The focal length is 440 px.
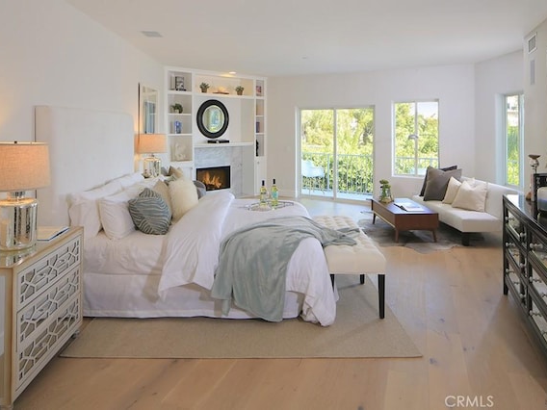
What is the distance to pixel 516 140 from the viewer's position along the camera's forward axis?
6.76m

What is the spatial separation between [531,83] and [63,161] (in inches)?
193

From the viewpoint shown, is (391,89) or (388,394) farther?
(391,89)

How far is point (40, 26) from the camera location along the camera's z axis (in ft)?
11.3

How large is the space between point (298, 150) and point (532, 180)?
6.51 m

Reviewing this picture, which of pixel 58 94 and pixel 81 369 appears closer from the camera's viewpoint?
pixel 81 369

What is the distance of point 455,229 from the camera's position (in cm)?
609

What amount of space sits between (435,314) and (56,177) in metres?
3.18

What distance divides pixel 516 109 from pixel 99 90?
19.6 feet

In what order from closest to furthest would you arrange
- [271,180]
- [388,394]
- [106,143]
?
[388,394] < [106,143] < [271,180]

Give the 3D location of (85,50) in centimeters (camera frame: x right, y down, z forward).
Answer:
(-184, -151, 431)

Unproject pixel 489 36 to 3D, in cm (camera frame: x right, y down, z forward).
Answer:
(273, -213, 554)

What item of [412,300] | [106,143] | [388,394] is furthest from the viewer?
[106,143]

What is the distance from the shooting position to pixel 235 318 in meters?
3.27

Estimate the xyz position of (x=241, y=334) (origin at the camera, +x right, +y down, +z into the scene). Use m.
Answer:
(-0.22, 0.90, 3.06)

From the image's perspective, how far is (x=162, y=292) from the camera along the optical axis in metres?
3.18

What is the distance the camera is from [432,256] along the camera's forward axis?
16.6 ft

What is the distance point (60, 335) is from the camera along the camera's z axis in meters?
2.67

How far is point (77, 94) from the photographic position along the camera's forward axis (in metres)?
4.11

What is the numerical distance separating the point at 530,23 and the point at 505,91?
2181 millimetres

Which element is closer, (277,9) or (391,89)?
(277,9)

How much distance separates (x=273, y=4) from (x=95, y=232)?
2.63m

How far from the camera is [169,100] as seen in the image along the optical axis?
812 cm
